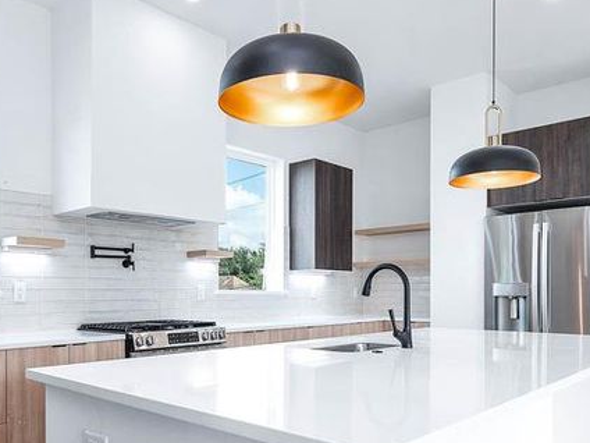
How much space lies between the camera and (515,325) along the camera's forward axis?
4.44 m

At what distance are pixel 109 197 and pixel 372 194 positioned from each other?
3.60 meters

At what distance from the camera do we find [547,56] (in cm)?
475

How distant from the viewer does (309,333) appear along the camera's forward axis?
185 inches

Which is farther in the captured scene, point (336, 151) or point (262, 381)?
point (336, 151)

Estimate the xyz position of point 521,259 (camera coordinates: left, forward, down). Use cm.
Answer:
(-176, 452, 33)

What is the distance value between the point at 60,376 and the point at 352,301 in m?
4.90

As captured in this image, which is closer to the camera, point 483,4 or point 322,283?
point 483,4

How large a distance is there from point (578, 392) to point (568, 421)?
0.59 feet

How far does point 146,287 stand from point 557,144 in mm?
3394

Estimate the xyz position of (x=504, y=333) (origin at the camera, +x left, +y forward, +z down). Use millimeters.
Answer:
(-1096, 2974, 609)

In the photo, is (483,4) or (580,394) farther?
(483,4)

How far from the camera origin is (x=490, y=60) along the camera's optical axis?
479 centimetres

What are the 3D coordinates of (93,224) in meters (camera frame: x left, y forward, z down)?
(1.41, 3.78, 0.04)

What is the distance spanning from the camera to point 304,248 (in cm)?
539

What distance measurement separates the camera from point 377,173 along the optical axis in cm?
640

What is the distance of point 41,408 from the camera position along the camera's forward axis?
2.78 m

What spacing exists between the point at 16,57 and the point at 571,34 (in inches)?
152

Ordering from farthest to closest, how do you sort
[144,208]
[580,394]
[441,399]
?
1. [144,208]
2. [580,394]
3. [441,399]

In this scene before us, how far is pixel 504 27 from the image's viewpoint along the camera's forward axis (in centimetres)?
425

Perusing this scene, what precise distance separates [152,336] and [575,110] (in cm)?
416

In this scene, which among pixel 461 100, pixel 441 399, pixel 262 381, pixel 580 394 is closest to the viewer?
pixel 441 399

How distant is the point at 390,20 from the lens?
412 cm
